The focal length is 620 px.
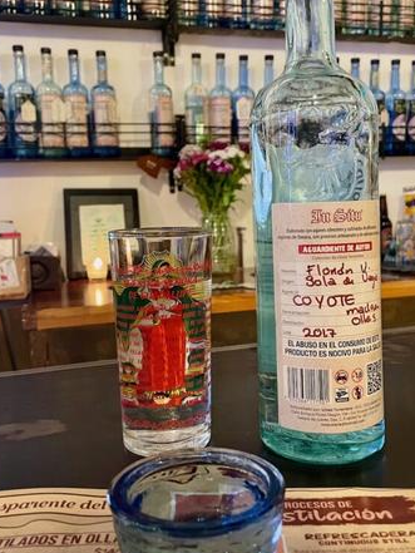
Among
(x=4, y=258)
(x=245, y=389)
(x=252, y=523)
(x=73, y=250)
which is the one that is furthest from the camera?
(x=73, y=250)

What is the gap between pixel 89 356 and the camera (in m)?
1.44

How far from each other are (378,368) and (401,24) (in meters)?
1.94

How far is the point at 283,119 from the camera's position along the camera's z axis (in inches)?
16.6

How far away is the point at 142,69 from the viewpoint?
75.3 inches

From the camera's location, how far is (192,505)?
0.29m

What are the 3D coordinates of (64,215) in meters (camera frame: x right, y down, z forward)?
(-0.42, -0.18, 1.83)

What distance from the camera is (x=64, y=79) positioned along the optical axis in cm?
184

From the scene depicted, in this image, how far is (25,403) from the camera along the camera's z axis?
54cm

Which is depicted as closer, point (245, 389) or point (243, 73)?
point (245, 389)

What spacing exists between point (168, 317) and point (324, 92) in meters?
0.19

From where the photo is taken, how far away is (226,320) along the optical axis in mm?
1481

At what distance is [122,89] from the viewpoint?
6.25ft

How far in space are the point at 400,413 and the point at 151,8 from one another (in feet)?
5.30

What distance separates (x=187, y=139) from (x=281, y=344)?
1535 mm

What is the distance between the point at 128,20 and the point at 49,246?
68cm

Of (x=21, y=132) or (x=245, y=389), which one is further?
(x=21, y=132)

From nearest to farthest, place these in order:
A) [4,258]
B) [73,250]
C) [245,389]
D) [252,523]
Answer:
1. [252,523]
2. [245,389]
3. [4,258]
4. [73,250]

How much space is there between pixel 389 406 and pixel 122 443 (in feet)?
0.69

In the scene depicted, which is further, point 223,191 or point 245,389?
point 223,191

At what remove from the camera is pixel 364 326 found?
387 mm

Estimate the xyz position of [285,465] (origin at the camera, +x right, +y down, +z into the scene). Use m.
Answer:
(0.05, 0.12, 0.39)

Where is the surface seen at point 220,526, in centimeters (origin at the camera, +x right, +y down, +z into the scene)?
(0, 9, 24)
